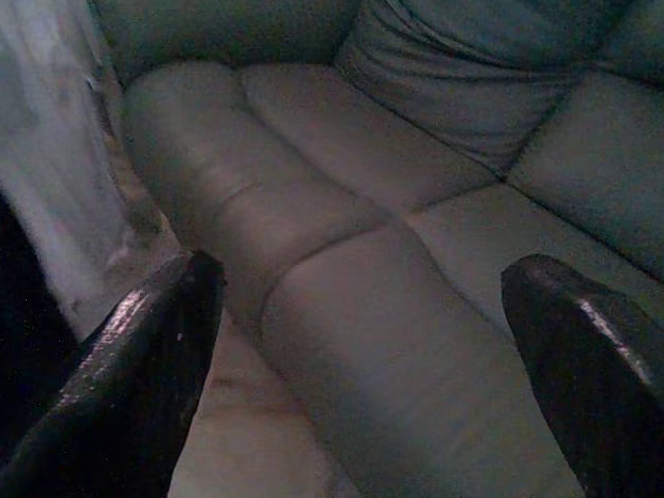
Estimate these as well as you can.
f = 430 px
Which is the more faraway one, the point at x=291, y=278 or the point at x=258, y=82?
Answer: The point at x=258, y=82
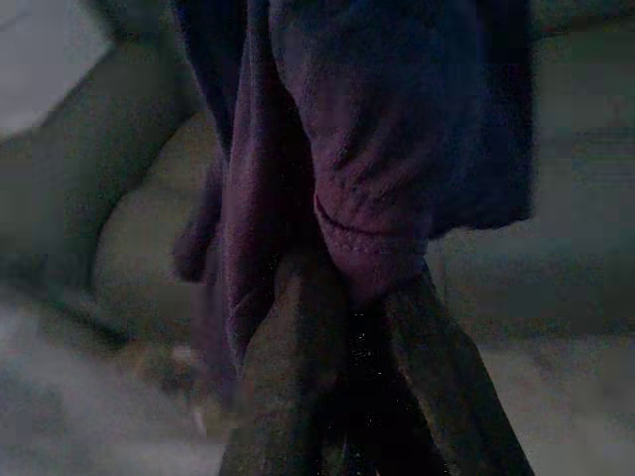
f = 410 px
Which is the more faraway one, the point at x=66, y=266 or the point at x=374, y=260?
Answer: The point at x=66, y=266
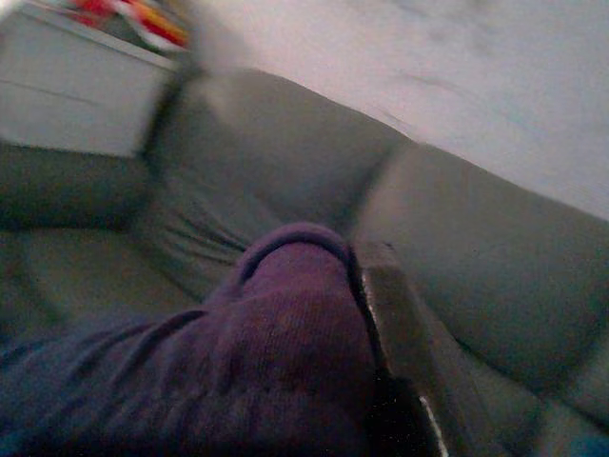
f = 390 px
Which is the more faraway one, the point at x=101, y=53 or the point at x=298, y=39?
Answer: The point at x=298, y=39
